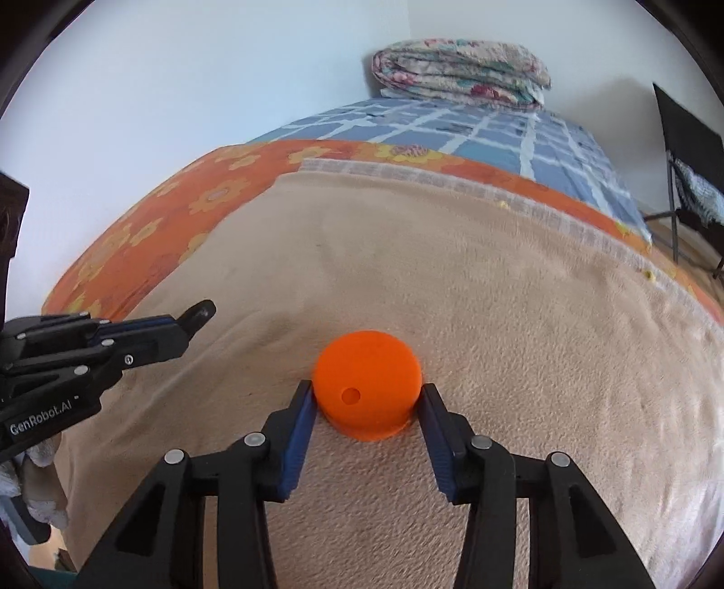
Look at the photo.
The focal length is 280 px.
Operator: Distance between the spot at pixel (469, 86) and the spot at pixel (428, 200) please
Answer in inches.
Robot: roughly 39.9 inches
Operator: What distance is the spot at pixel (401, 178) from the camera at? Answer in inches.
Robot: roughly 9.9 inches
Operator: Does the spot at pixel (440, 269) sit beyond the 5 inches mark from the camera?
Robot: yep
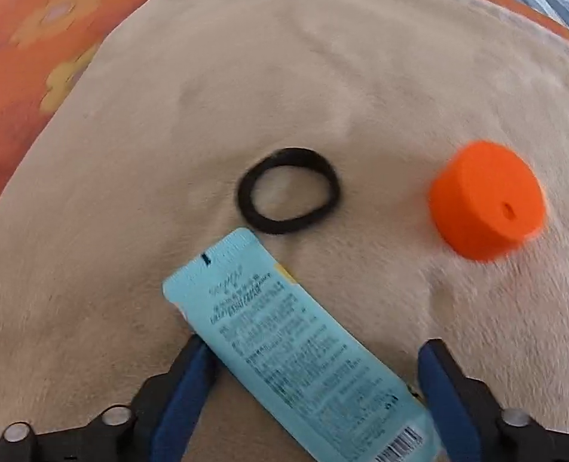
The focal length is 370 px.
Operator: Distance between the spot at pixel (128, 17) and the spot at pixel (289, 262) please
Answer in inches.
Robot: roughly 8.5 inches
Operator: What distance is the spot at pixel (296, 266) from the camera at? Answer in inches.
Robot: roughly 5.2 inches
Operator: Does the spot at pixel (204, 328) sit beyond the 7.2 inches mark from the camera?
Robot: nope
